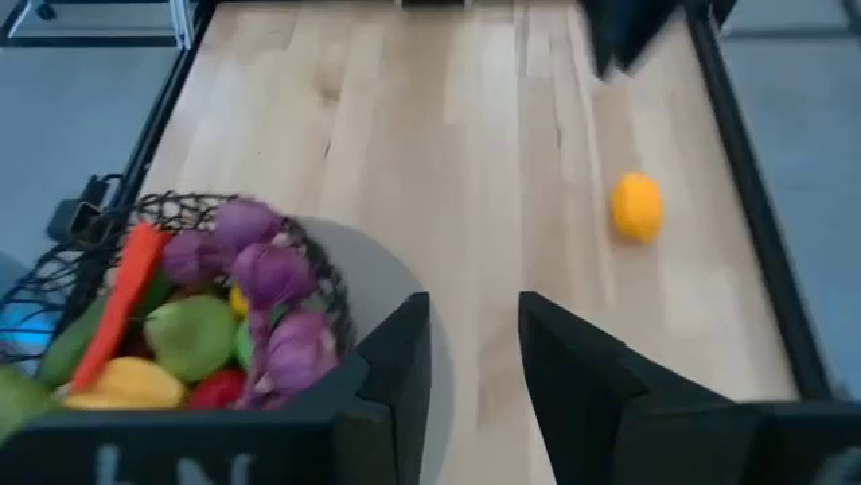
Input: What distance is there between the yellow lemon at (635, 202) and the orange carrot at (144, 243) (cm)? Roughly is fine.
Output: About 47 cm
Input: How long is the yellow lemon at (635, 202), measured along its longest visible side (cm)? Roughly is fine.
Output: About 7 cm
Input: distance camera the basket at (51, 294)
Use cm. Roughly is fine.
Output: About 48 cm
